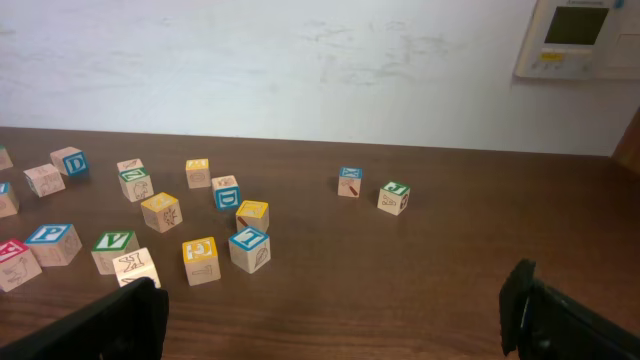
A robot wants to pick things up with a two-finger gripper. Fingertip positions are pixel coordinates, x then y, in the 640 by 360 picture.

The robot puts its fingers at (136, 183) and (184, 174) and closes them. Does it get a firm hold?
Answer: No

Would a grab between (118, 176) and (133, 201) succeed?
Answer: Yes

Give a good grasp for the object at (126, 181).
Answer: [[113, 191], [155, 180]]

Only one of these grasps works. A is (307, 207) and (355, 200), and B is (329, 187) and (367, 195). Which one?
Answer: B

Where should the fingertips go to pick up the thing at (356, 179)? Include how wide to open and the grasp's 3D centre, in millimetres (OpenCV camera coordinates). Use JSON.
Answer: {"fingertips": [[327, 190], [370, 185]], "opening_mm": 68, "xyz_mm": [46, 13, 472]}

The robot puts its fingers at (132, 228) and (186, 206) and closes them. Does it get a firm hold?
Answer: Yes

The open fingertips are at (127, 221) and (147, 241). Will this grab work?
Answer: No

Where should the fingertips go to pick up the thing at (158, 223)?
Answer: [[134, 221], [190, 213]]

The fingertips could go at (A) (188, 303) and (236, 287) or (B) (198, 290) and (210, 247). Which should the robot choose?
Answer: B

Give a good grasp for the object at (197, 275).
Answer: [[180, 276], [224, 262]]

